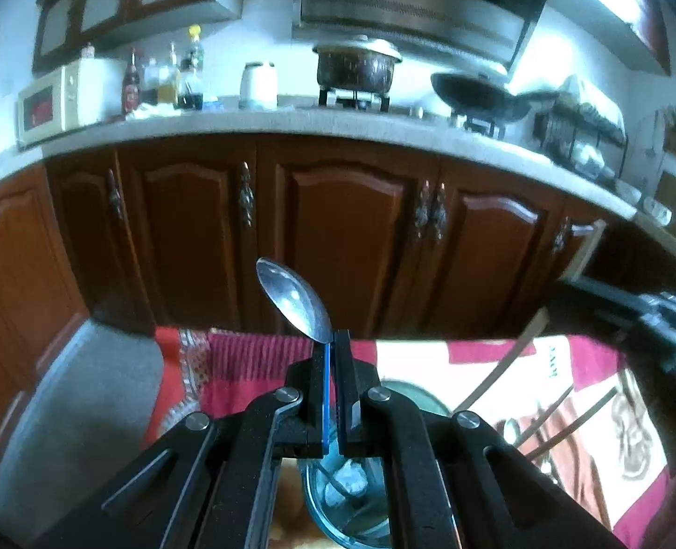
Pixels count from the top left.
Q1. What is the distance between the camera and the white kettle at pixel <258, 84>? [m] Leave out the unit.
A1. 0.601

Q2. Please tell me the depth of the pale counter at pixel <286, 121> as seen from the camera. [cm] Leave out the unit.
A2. 50.7

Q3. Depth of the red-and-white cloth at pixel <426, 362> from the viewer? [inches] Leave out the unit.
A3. 12.9

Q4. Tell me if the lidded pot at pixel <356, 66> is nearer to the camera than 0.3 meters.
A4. no

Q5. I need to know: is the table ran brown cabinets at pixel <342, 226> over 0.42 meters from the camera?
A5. yes

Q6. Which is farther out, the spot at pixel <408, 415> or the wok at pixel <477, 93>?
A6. wok at pixel <477, 93>

